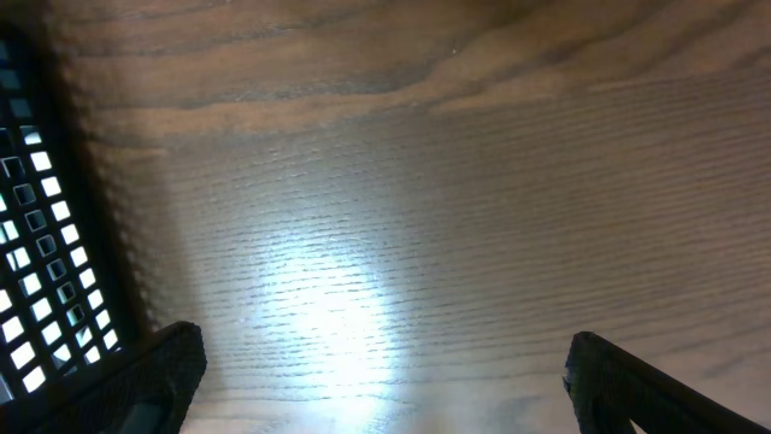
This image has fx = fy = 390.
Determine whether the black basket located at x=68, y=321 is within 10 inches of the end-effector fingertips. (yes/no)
yes
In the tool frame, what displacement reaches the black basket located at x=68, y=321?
5.8 inches to the left, 2.0 inches down, 2.8 inches forward
